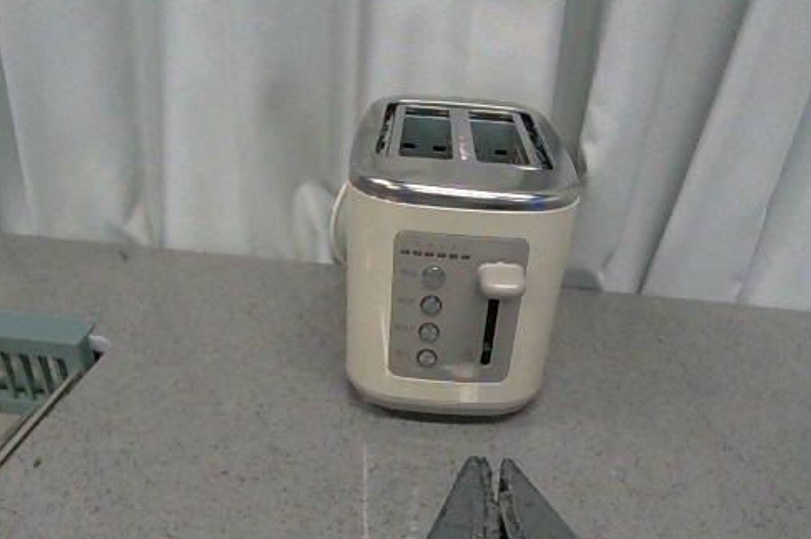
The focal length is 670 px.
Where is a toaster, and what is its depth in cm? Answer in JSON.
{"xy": [473, 195], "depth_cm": 40.4}
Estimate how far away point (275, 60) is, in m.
0.614
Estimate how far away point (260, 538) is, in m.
0.400
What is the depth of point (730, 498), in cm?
45.8
